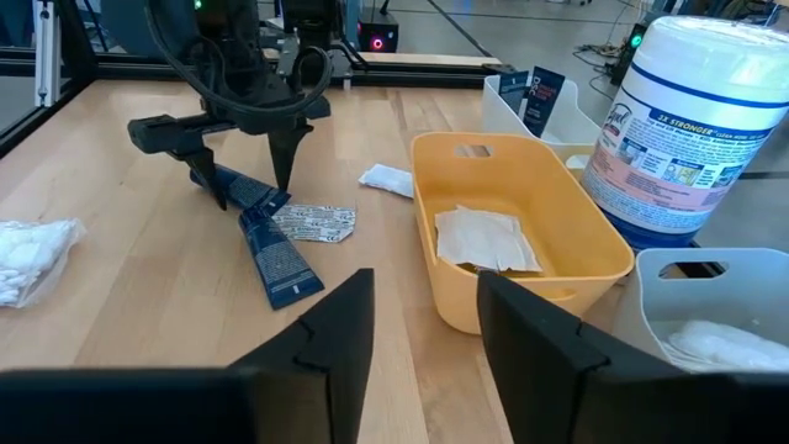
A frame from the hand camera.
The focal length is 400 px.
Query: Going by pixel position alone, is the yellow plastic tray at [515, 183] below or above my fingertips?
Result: above
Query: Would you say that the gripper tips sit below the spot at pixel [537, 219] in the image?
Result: yes
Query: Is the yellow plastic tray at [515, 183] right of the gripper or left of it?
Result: right
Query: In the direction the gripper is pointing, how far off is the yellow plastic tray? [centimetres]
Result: 32.5 centimeters
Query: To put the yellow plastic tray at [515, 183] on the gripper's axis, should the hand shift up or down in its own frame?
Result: down
